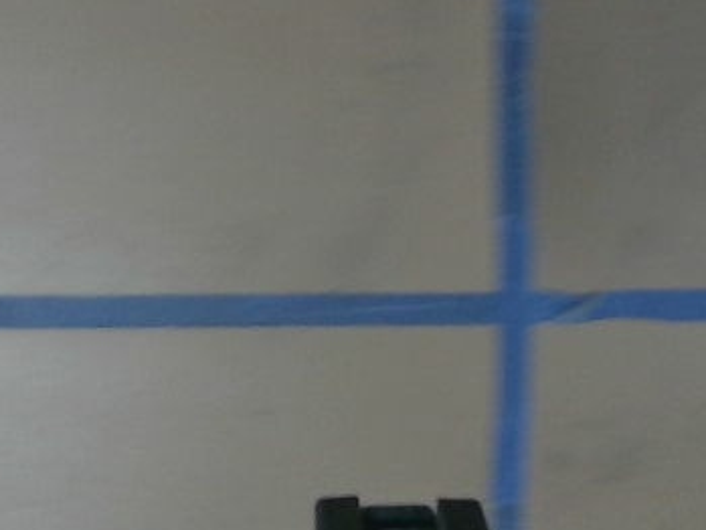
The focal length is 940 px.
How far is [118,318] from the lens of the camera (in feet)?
0.875

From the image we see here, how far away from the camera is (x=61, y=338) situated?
26.7 centimetres

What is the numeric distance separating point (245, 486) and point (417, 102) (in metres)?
0.124

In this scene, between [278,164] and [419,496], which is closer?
[278,164]

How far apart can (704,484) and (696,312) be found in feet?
0.182

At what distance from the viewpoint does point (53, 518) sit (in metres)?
0.283

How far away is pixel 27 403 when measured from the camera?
0.272 m

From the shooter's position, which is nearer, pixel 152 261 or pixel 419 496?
pixel 152 261

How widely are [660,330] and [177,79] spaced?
15.5 cm

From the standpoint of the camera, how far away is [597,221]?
0.872 ft

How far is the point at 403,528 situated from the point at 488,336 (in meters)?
0.129

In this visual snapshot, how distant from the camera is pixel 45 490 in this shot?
280mm

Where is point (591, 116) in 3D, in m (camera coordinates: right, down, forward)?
(0.065, -0.041, 0.257)

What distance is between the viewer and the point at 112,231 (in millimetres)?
259

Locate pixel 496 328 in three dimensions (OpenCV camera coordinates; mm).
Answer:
(41, 18, 273)

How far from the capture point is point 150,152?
0.254 metres

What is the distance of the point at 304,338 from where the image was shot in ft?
0.889

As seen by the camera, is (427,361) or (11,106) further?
(427,361)

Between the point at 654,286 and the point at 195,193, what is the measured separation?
13.3 cm

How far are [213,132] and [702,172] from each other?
136 mm

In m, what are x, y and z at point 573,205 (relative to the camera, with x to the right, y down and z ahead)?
(0.061, -0.017, 0.264)
